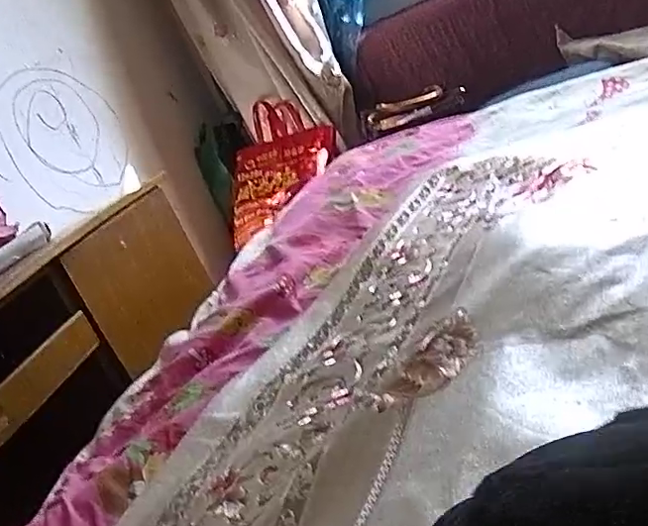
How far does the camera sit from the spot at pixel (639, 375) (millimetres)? It's 359 millimetres away.
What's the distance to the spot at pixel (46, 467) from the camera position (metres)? It's 1.125 metres away.
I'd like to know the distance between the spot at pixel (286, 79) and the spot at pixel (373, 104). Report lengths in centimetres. Somewhere around 29.0 centimetres.
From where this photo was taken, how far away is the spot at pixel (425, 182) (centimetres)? It's about 98.0 centimetres away.
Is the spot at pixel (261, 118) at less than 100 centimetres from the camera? No.
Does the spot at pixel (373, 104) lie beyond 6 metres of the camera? No.
